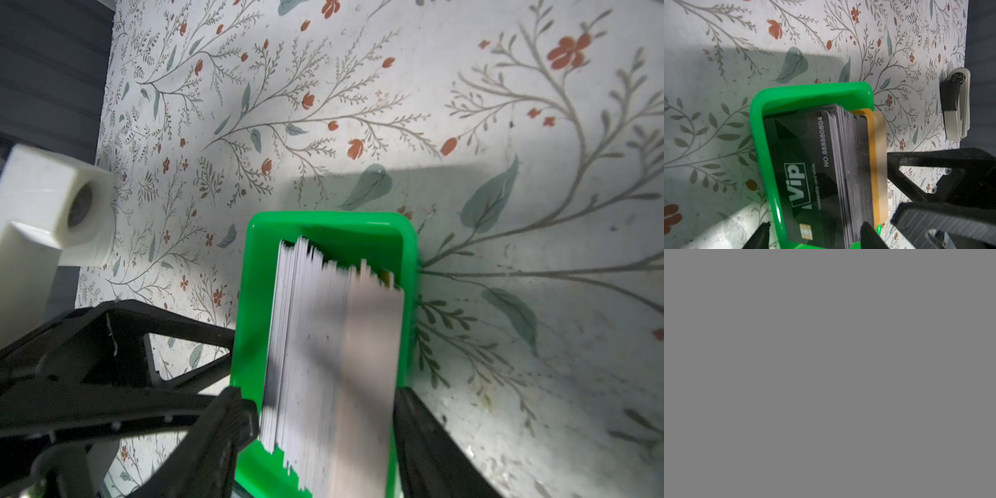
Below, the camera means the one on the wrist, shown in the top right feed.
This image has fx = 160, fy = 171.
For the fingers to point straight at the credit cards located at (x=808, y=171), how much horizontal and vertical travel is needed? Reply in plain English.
Slide 0 centimetres to the left and 3 centimetres up.
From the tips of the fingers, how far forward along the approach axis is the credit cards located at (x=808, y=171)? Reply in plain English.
2 centimetres from the fingertips.
